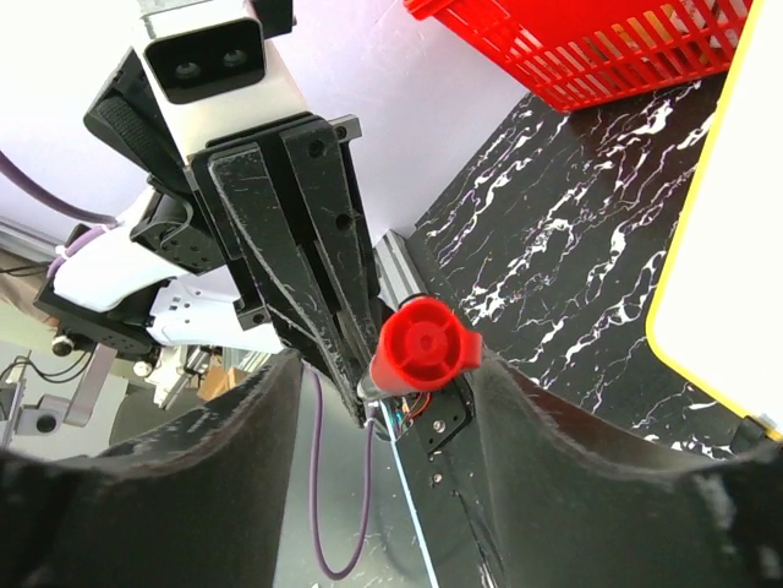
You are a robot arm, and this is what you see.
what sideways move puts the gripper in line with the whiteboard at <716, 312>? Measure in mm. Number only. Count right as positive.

217

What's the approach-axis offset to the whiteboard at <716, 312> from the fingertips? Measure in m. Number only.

0.116

